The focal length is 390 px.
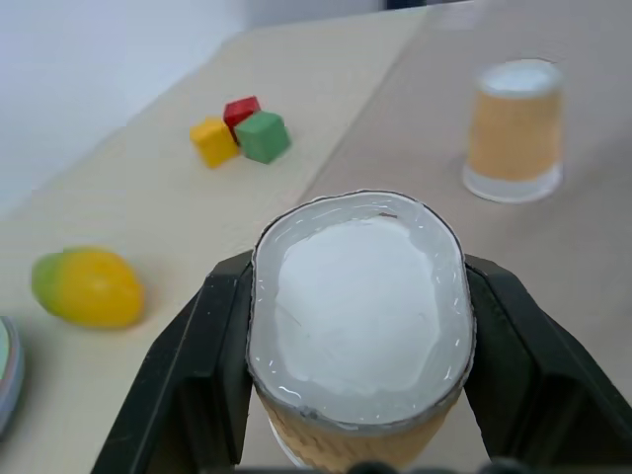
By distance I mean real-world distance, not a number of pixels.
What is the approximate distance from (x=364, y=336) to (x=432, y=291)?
16mm

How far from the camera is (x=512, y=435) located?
0.212 feet

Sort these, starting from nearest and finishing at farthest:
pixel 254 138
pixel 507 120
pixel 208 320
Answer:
pixel 208 320
pixel 507 120
pixel 254 138

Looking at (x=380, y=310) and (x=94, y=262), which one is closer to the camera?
(x=380, y=310)

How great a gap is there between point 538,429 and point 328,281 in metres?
0.04

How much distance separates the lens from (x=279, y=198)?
15.11 inches

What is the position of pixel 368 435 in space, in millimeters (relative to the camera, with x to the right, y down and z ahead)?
(9, 33, 64)

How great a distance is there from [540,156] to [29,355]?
430mm

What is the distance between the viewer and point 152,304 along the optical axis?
32.4 centimetres

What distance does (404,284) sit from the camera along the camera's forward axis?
8.1cm

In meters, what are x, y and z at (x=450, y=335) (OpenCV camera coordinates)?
(0.025, 0.018, 0.071)

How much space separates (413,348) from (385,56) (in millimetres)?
582

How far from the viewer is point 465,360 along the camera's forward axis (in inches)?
2.68

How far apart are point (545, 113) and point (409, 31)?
0.44 meters

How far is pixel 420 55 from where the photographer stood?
1.770 ft

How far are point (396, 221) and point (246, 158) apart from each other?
389 mm

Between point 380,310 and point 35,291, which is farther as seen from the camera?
point 35,291

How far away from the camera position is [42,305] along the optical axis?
12.14 inches

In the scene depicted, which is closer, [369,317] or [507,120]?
[369,317]

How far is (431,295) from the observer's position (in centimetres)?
7.8

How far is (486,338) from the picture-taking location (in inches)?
2.82

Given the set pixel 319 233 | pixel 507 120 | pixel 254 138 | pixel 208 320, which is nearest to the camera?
pixel 208 320

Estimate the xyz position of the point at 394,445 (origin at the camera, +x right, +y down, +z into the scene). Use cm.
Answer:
(1.4, 3.7, 6.8)
